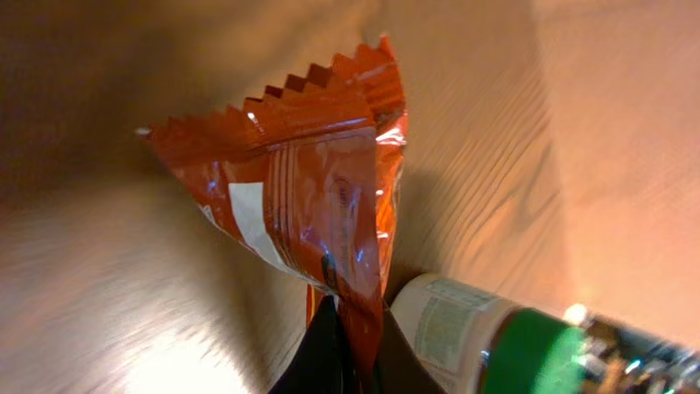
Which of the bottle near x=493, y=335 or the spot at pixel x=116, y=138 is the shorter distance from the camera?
The spot at pixel x=116, y=138 is nearer the lens.
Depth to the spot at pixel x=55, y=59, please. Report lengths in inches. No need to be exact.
I'd estimate 4 in.
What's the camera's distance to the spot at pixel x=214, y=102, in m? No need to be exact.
It's 0.13 m away.
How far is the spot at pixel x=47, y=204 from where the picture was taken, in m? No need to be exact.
Roughly 0.10 m from the viewpoint.
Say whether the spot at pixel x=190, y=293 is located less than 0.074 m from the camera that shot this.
no
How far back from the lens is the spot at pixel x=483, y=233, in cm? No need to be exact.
The camera is 27 cm from the spot at pixel x=483, y=233.
